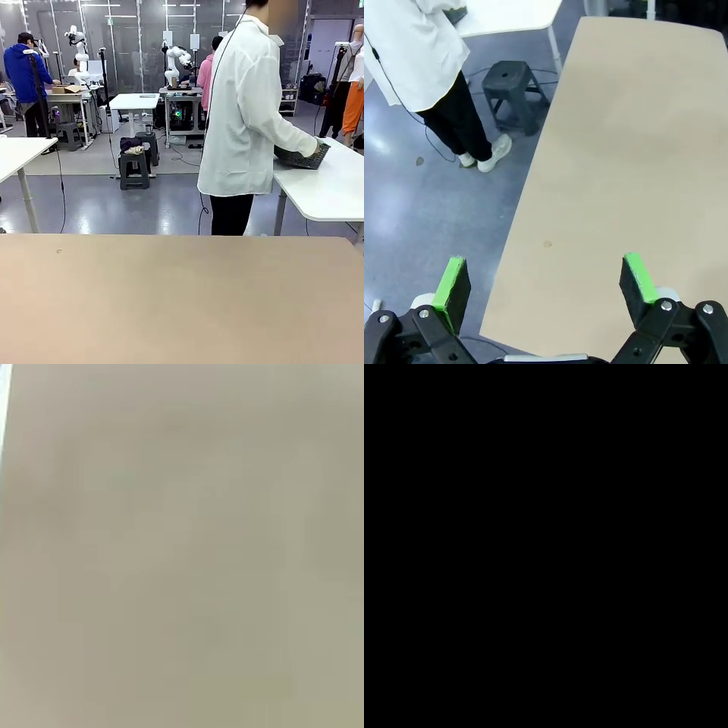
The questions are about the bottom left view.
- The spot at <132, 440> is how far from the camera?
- About 79.2cm.
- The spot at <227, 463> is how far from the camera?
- About 76.4cm.
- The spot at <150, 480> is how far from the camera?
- About 76.1cm.
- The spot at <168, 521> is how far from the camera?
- About 73.1cm.
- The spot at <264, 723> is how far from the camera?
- About 60.9cm.
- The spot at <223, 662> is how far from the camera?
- About 64.4cm.
